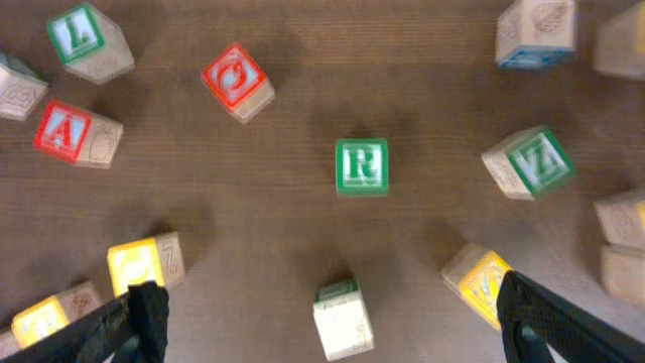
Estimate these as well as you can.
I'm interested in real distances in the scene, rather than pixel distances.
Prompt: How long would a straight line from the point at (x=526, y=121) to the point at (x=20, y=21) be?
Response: about 37 cm

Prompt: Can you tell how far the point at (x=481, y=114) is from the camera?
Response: about 22 cm

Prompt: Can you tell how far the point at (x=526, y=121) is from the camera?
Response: about 22 cm

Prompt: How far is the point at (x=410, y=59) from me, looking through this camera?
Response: about 23 cm

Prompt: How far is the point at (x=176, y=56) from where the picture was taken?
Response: about 23 cm

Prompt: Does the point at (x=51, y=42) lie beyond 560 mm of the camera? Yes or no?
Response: no

